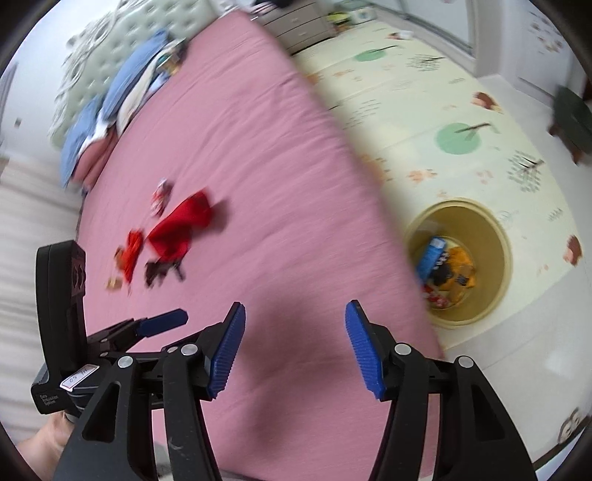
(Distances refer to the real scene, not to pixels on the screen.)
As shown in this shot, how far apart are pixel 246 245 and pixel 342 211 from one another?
14.3 cm

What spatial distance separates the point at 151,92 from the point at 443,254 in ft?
5.44

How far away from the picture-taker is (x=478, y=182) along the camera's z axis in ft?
1.93

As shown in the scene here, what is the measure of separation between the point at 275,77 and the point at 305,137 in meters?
0.22

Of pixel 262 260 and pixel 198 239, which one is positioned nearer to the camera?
pixel 262 260

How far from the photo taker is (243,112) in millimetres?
403

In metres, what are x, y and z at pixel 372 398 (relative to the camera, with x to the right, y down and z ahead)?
(0.085, 0.164, 0.199)

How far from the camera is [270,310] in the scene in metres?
0.28

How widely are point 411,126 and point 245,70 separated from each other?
66.6 centimetres

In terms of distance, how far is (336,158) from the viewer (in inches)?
11.82

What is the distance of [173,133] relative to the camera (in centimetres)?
54.6

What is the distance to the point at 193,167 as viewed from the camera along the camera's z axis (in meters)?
0.43

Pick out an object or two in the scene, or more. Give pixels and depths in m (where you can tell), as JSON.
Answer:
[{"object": "crumpled red cloth", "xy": [181, 229]}, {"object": "patterned floor mat", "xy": [426, 111], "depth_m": 0.712}, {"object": "dark scrap", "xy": [159, 272], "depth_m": 0.415}, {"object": "round yellow bin", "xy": [500, 237]}, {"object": "small red-and-white wrapper", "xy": [161, 196], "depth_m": 0.437}]

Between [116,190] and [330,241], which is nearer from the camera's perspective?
[330,241]

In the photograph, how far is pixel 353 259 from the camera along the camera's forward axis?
0.829 feet

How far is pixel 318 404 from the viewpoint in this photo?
0.732 feet

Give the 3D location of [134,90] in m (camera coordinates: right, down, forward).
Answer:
(-0.980, -0.969, 0.863)

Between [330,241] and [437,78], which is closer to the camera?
[330,241]
